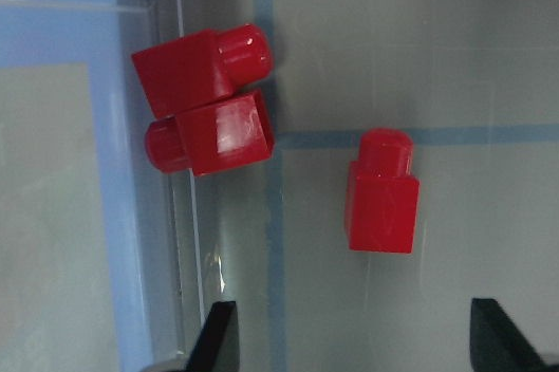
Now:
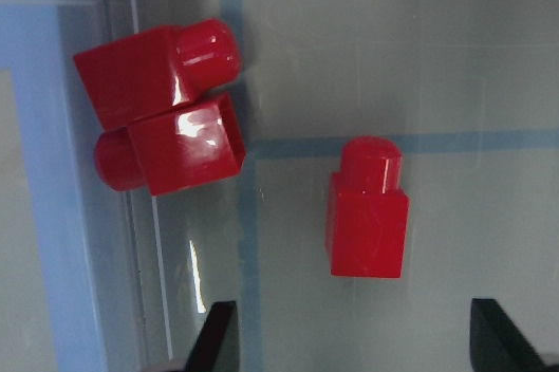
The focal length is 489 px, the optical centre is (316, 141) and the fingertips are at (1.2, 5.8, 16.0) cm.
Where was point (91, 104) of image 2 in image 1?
[145, 96]
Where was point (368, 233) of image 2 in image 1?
[382, 212]
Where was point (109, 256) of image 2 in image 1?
[154, 230]
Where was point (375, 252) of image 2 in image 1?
[389, 230]
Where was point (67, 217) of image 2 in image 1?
[123, 194]
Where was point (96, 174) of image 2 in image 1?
[146, 157]
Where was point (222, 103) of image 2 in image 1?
[256, 96]
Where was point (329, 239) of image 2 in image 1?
[347, 218]
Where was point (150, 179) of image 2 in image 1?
[192, 161]
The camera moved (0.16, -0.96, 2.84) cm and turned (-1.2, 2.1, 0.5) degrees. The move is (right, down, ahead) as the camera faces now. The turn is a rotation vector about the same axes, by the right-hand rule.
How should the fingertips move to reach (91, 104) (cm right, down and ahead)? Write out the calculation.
In image 1: (145, 96)
Lens distortion: small
Corrected for the turn = (145, 96) rotated by (1.2, -2.1, -0.5) degrees = (124, 87)
Disparity in x = 124 − 91 = 33 px
Pixels from centre = 124 − 316 = -192 px
Depth = (focal length × move right − pixels from centre × move ahead) ÷ disparity = (489 × 0.16 − (-192) × 2.84) ÷ 33 = (78.24 − (-545.28)) ÷ 33 = 623.52 ÷ 33 = 18.9 cm
Right of the camera = (x − centre x) × depth ÷ focal length = (91 − 316) × 18.9 ÷ 489 = -8.7 cm
Down from the camera = (y − centre y) × depth ÷ focal length = (104 − 141) × 18.9 ÷ 489 = -1.4 cm
From the fingertips = (right, down, depth) − fingertips = (-8.7, -1.4, 18.9) − (1.2, 5.8, 16.0) = (-9.9, -7.2, 2.9) cm
If I closed now, would that point be between the fingertips? no
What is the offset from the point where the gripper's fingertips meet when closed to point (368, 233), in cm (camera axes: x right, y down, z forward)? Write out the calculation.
In image 1: (382, 212)
Lens distortion: small
Corrected for the turn = (382, 212) rotated by (1.2, -2.1, -0.5) degrees = (364, 201)
Disparity in y = 201 − 233 = -32 px
Pixels from centre = 201 − 141 = 60 px
Depth = (focal length × move down − pixels from centre × move ahead) ÷ disparity = (489 × (-0.96) − 60 × 2.84) ÷ (-32) = (-469.44 − 170.4) ÷ (-32) = -639.84 ÷ (-32) = 20.0 cm
Right of the camera = (x − centre x) × depth ÷ focal length = (368 − 316) × 20.0 ÷ 489 = 2.1 cm
Down from the camera = (y − centre y) × depth ÷ focal length = (233 − 141) × 20.0 ÷ 489 = 3.8 cm
From the fingertips = (right, down, depth) − fingertips = (2.1, 3.8, 20.0) − (1.2, 5.8, 16.0) = (0.9, -2.0, 4.0) cm
If I closed now, would that point be between the fingertips? no
